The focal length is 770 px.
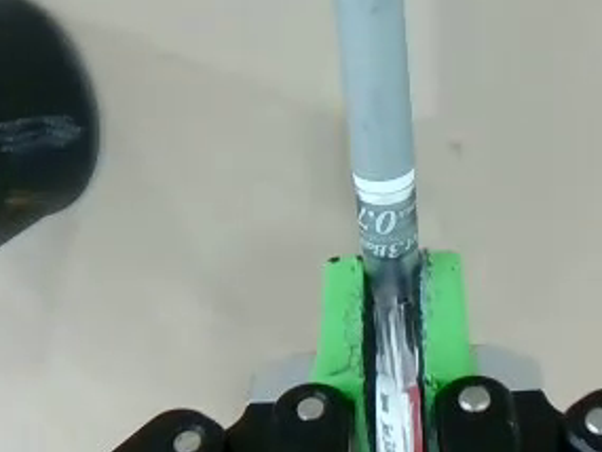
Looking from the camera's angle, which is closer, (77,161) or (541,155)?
(541,155)

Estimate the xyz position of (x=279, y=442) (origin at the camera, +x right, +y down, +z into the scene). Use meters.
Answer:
(-0.003, 0.029, 0.100)

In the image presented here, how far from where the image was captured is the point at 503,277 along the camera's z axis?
0.213 metres

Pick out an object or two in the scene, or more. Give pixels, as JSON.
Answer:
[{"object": "grey pen", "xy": [379, 64]}]

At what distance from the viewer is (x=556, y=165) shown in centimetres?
19.4

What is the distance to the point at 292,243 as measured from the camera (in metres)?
0.233

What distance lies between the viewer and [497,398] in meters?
0.103

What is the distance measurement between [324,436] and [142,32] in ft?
0.508

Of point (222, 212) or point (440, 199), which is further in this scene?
point (222, 212)

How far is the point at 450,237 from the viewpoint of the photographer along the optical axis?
0.213m

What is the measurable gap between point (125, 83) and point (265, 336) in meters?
0.093

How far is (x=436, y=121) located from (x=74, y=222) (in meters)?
0.134

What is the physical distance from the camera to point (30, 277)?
0.927 feet

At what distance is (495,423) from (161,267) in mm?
174

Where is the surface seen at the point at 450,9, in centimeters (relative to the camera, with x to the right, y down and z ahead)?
(3.8, -5.4, 18.6)

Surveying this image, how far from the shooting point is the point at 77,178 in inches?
9.57

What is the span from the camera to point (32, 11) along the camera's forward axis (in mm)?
227

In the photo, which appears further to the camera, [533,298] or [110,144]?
[110,144]
